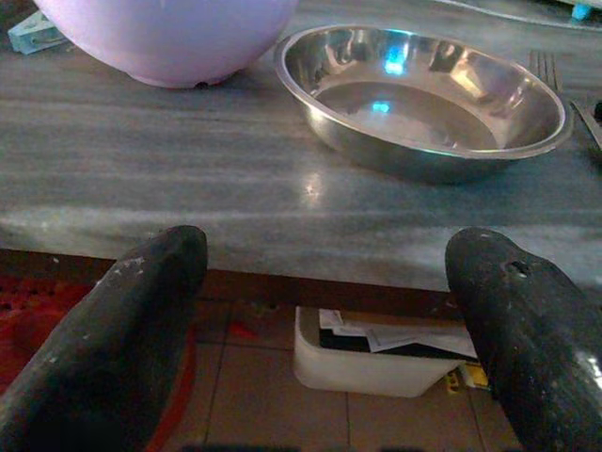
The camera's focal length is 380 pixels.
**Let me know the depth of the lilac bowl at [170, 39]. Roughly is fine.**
7 inches or so.

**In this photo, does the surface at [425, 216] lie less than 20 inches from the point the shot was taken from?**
yes

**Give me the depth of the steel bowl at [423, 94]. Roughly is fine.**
I'd estimate 10 inches.

